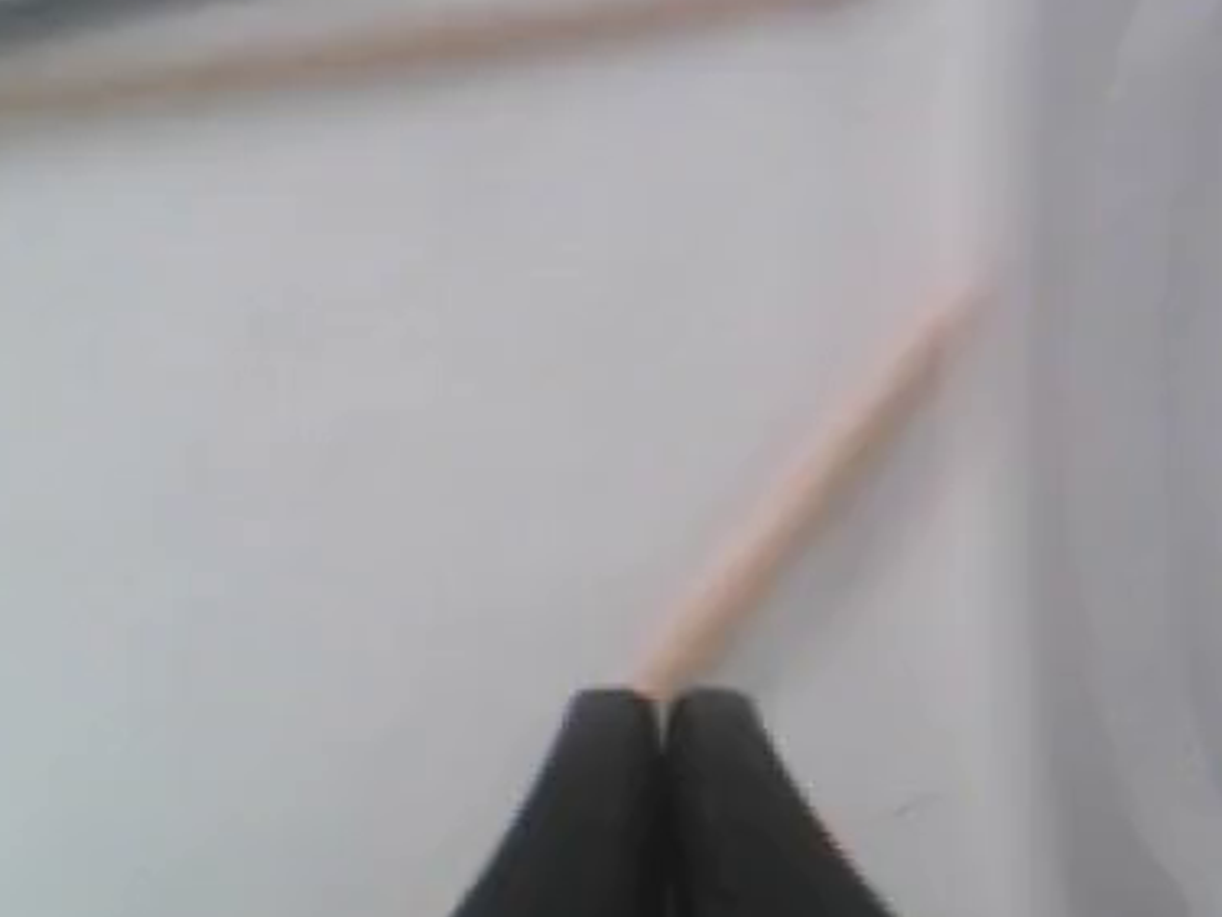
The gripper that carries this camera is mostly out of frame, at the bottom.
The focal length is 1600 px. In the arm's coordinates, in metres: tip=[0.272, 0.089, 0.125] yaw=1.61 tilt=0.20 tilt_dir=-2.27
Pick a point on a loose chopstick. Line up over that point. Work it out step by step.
Loose chopstick: at (814, 492)
Spot straight below the gripper: (740, 509)
Offset right in the image ≈ 0.011 m
Offset up in the image ≈ 0.004 m
Image right, in the arm's axes = (cos(yaw), sin(yaw)) = (cos(1.61), sin(1.61)) = (-0.039, 0.999)
Image up, in the arm's axes = (-sin(yaw), cos(yaw)) = (-0.999, -0.039)
Move = offset right × image right + offset up × image up = 0.011 × (-0.039, 0.999) + 0.004 × (-0.999, -0.039) = (-0.004, 0.011) m
Target = tip + move = (0.272, 0.089) + (-0.004, 0.011) = (0.268, 0.100) m
Distance to move = √((-0.004)² + 0.011²) = 0.012 m
Lined up before moving (within 0.02 m)? 0.012 < 0.02, so yes
